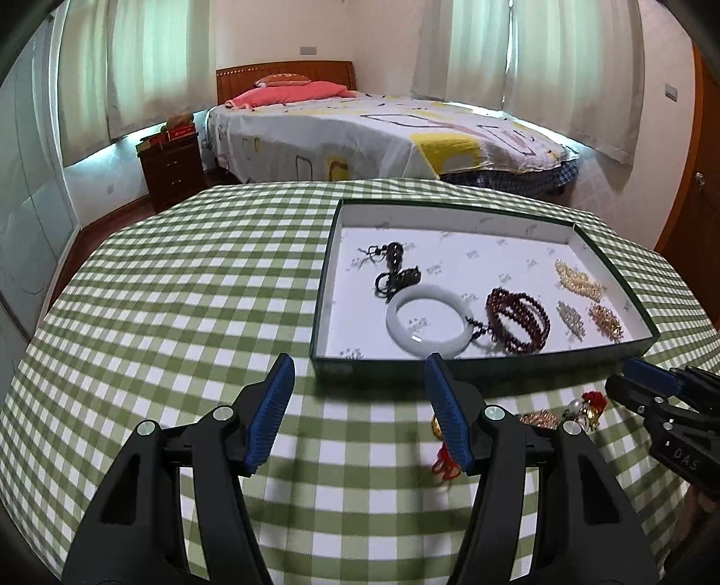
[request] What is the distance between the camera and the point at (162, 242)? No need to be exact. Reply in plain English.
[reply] The distance between the camera and the point at (162, 242) comes out to 31 cm.
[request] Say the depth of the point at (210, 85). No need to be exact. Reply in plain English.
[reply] From the viewpoint of this photo, the point at (210, 85) is 146 cm away.
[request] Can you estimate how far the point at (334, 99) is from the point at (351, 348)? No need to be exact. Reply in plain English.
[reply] The direct distance between the point at (351, 348) and the point at (334, 99) works out to 198 cm.
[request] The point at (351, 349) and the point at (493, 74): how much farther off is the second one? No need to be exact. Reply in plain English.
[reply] The difference in camera distance, the point at (493, 74) minus the point at (351, 349), is 102 cm.
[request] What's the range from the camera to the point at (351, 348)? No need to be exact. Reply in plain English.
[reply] Measured from the camera, the point at (351, 348) is 19 cm away.
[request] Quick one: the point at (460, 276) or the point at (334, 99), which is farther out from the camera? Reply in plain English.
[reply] Comparing the point at (460, 276) and the point at (334, 99), the more distant object is the point at (334, 99).
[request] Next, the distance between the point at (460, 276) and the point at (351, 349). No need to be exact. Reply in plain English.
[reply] The Euclidean distance from the point at (460, 276) to the point at (351, 349) measures 13 cm.
